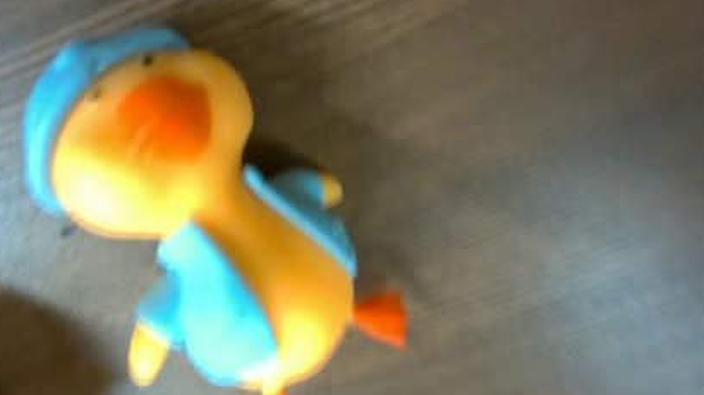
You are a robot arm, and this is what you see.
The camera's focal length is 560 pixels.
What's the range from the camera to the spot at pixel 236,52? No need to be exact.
16 centimeters
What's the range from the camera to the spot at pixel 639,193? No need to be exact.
19 centimeters
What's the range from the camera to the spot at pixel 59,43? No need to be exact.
16 centimeters
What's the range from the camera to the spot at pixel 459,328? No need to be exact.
20 centimeters
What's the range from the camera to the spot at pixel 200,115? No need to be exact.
13 centimeters
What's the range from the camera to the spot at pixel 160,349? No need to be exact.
14 centimeters
